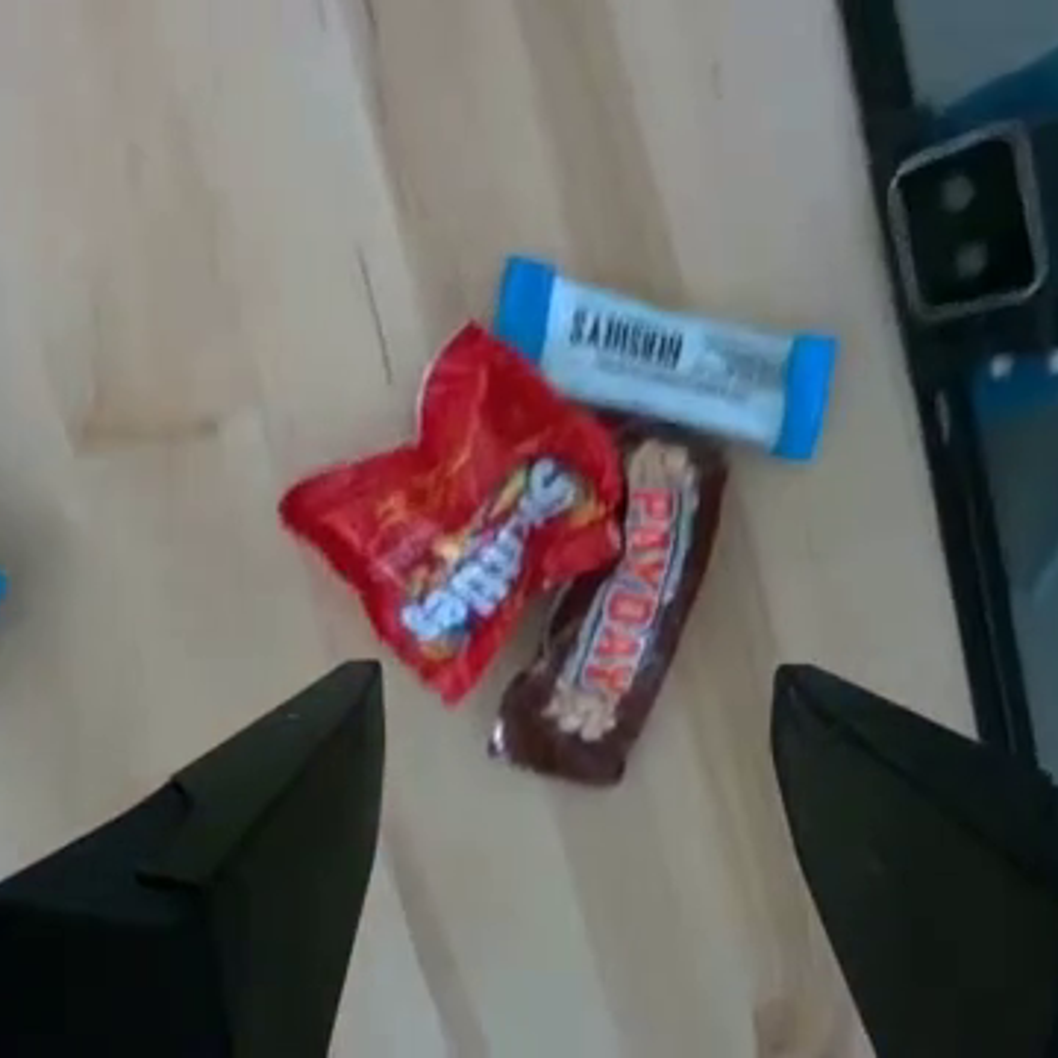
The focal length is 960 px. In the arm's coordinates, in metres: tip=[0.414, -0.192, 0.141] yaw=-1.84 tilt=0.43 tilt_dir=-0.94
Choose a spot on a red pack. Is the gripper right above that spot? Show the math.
Red pack: pixel (459, 524)
Where the gripper would land: (395, 607)
Error right in the image: about 0.014 m
Error up in the image: about 0.020 m
Image right, in the arm's axes = (cos(yaw), sin(yaw)) = (cos(-1.84), sin(-1.84)) = (-0.266, -0.964)
Image up, in the arm's axes = (-sin(yaw), cos(yaw)) = (0.964, -0.266)
Move = error right * image right + error up * image up = 0.014 * (-0.266, -0.964) + 0.020 * (0.964, -0.266) = (0.016, -0.019) m
Target = tip + move = (0.414, -0.192) + (0.016, -0.019) = (0.430, -0.211) m
Distance to move = sqrt(0.016^2 + (-0.019)^2) = 0.025 m
Lined up (within 0.02 m)? 0.025 >= 0.02, so no
